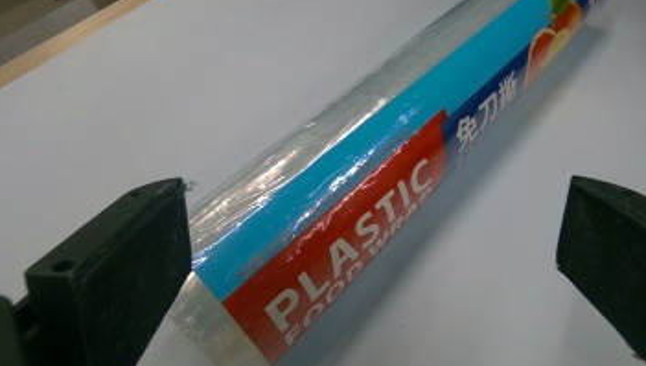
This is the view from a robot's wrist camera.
straight-line distance the roll at pixel (381, 160) to point (630, 280) (millimetres)	86
depth reading for point (91, 287) (millimetres)	62
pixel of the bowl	No bowl in this image
point (380, 276) z distance from camera (millimetres)	171
